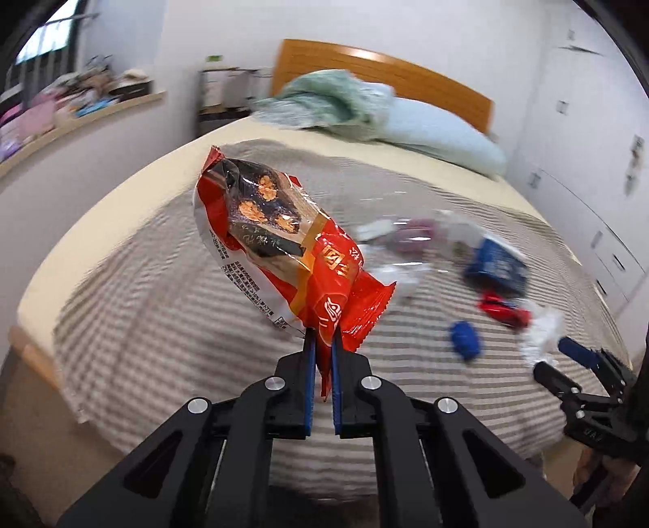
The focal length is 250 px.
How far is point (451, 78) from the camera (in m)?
1.282
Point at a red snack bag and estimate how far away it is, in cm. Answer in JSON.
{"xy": [273, 243], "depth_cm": 10.4}
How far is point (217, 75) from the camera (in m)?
1.196
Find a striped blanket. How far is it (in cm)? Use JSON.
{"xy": [156, 329], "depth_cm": 19.9}
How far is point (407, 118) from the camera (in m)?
1.035
